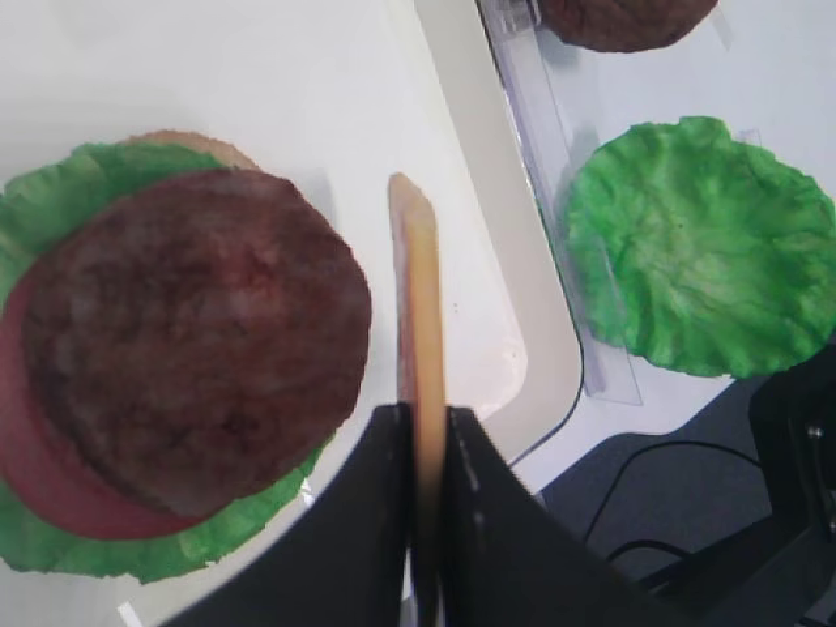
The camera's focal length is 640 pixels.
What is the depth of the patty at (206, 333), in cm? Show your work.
True span ≈ 8.5 cm
Edge pixels: (69, 438), (336, 234)
Span in pixels = √((336 − 69)² + (438 − 234)²) = 336 px
Distance from the camera = focal length × true span ÷ span in pixels = 640 × 8.5 ÷ 336 = 16.2 cm
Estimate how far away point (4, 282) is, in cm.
16.2
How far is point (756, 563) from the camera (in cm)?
40.7
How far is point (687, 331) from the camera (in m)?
0.293
